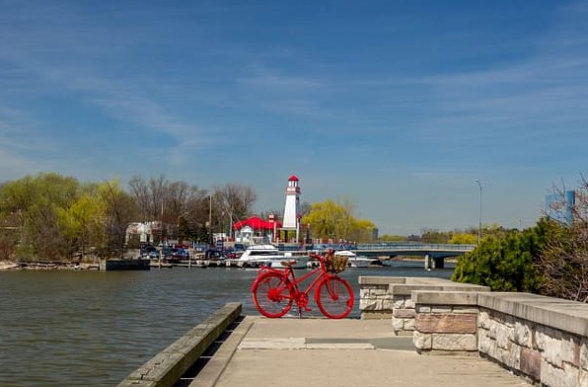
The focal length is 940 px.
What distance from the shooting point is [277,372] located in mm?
11092

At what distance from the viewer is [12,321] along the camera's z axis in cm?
3559

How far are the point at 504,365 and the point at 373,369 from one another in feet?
5.18

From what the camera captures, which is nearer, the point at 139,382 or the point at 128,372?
the point at 139,382

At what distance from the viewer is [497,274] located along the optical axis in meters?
14.5

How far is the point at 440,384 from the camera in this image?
9.88 metres

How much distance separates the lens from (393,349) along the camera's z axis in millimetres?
13303

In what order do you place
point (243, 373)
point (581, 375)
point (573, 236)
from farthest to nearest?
point (573, 236) → point (243, 373) → point (581, 375)

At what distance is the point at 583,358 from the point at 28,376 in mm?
12591

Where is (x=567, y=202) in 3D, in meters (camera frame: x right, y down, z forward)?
(4.20, 0.15, 14.20)

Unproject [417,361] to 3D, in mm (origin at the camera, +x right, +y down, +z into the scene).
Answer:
(1554, 2111, 11798)

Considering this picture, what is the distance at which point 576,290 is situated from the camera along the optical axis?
502 inches

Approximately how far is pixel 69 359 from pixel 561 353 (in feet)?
47.4

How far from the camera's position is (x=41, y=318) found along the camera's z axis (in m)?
37.4

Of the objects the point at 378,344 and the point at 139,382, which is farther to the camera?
the point at 378,344

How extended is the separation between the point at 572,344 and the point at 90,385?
1029 centimetres

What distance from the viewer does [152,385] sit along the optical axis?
28.3 ft

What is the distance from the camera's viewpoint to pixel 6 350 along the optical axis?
934 inches

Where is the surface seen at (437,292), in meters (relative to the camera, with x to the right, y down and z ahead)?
(1.83, 1.26, 11.94)

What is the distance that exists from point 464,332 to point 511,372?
1.92 metres

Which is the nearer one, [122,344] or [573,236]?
[573,236]

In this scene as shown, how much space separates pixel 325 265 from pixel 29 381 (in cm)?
640

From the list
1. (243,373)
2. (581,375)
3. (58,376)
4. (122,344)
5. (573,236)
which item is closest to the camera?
(581,375)
